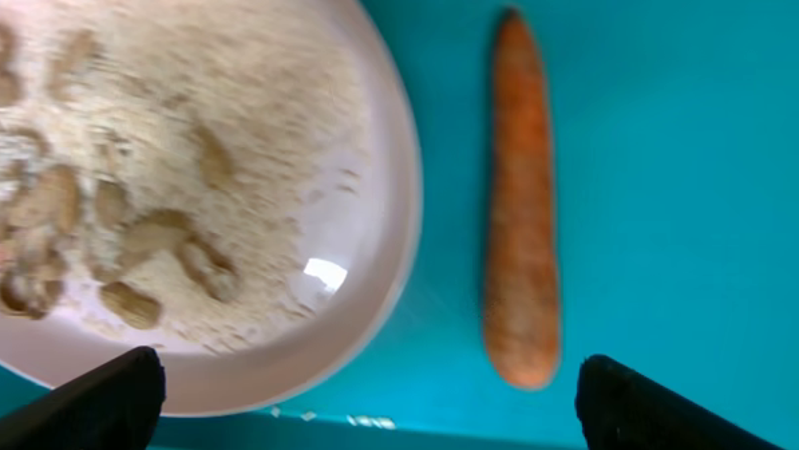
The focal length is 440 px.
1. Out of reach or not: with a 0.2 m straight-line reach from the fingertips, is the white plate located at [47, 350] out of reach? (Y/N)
N.
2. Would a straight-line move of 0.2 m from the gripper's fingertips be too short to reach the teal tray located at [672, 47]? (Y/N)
N.
